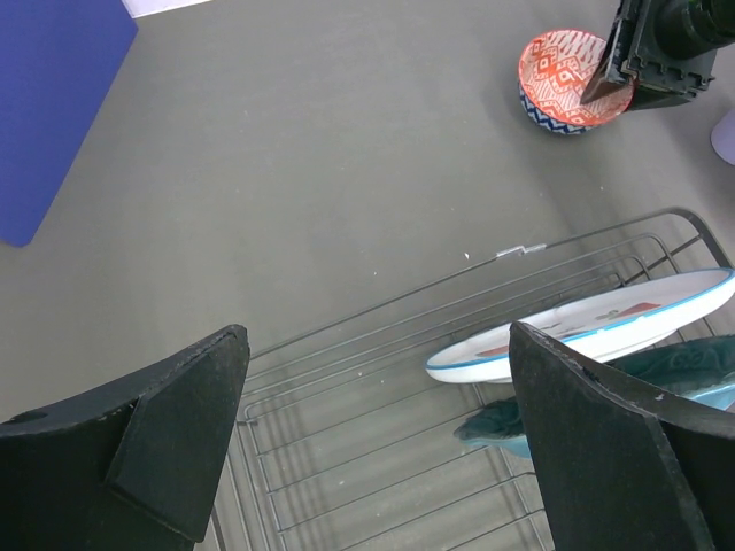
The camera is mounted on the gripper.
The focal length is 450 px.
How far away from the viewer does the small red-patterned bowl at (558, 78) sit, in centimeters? around 49.2 centimeters
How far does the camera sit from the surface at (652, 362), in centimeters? around 25.9 centimeters
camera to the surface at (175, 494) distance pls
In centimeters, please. around 9.8 centimeters
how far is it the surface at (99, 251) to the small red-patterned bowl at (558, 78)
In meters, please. around 0.516 meters
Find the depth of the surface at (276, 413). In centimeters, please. around 39.6 centimeters
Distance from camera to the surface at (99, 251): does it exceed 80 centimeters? no
